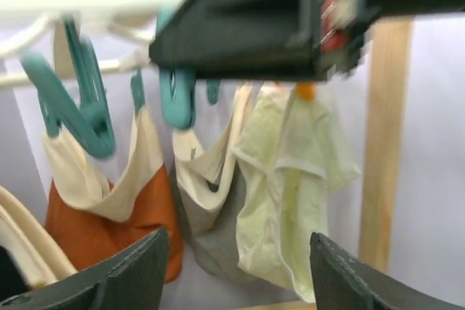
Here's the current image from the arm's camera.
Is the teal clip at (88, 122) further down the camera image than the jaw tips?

no

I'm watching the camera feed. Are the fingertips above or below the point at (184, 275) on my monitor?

above

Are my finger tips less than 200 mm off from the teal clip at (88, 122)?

yes

